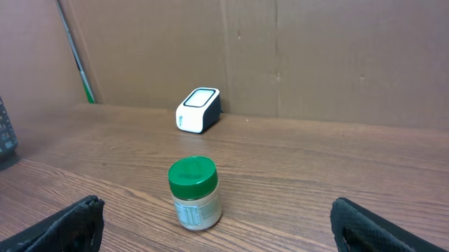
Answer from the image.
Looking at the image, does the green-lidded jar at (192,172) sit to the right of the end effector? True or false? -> False
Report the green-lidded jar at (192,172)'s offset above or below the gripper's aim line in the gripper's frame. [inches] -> Down 4.4 inches
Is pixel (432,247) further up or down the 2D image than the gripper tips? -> Down
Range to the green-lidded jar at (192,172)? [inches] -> 12.0 inches
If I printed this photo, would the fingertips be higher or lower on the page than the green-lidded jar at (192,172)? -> Lower
